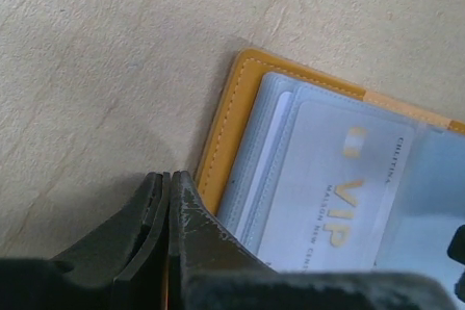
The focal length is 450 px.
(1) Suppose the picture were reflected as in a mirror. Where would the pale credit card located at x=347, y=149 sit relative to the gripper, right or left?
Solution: Left.
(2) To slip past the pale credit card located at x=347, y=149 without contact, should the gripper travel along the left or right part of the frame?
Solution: Left.
